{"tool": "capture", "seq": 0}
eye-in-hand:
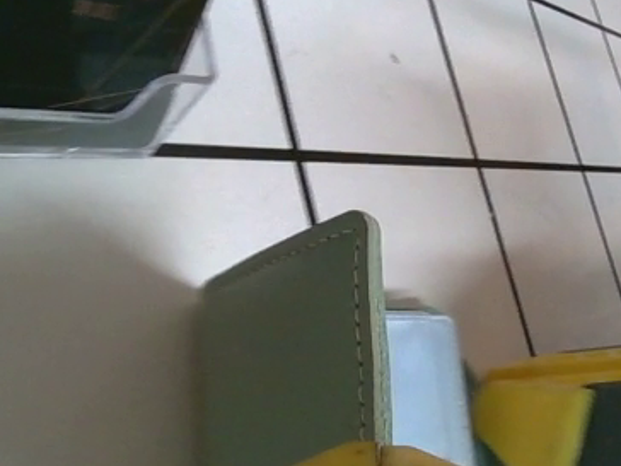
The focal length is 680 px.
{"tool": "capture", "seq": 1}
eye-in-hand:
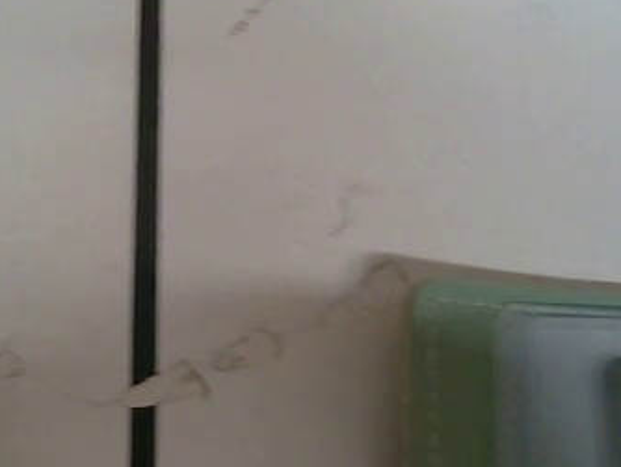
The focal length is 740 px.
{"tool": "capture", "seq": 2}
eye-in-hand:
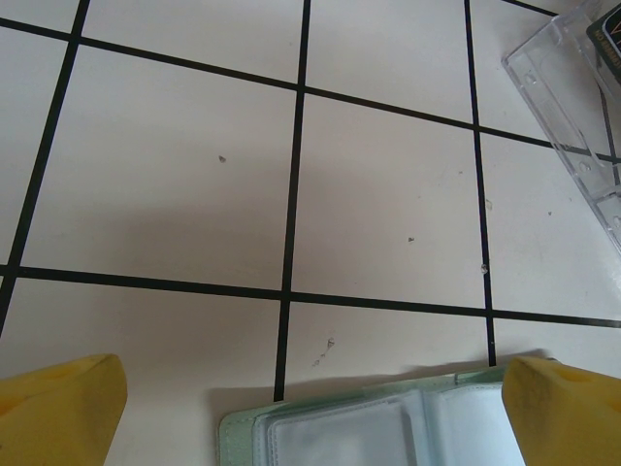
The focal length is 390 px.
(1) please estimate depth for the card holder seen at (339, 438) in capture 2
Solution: Approximately 15.0 centimeters
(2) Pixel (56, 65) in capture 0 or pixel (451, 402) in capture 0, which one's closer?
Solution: Pixel (56, 65) in capture 0
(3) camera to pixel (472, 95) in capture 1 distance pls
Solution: Approximately 12.9 centimeters
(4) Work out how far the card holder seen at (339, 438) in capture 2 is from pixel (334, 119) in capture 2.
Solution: Approximately 14.1 centimeters
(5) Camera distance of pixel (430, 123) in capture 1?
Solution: Approximately 12.6 centimeters
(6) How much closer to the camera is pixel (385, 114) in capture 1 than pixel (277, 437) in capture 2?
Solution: 2.0 centimeters
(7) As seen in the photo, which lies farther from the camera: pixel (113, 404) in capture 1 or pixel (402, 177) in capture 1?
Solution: Pixel (402, 177) in capture 1
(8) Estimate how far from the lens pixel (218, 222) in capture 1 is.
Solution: Approximately 11.2 centimeters
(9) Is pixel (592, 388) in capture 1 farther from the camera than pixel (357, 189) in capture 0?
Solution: No
